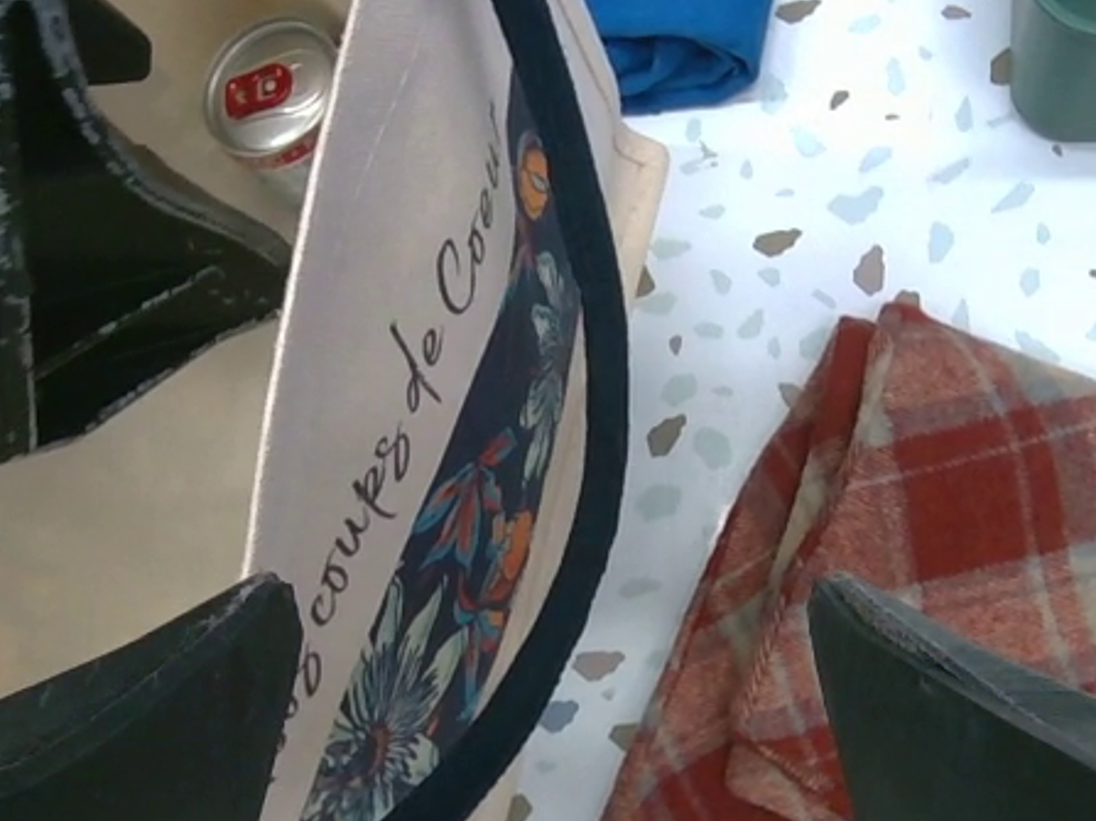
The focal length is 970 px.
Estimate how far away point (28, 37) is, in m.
0.131
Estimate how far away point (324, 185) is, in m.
0.157
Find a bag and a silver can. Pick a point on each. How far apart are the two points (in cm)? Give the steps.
Bag: pixel (388, 378), depth ≈ 17.7 cm
Silver can: pixel (270, 84), depth ≈ 31.6 cm
Gap in the image plane ≈ 12.9 cm
Depth gap = 31.6 − 17.7 = 13.9 cm
Total distance = √(gap in the image plane² + depth gap²) = √(12.9² + 13.9²) = 19.0 cm
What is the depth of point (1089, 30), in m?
0.301
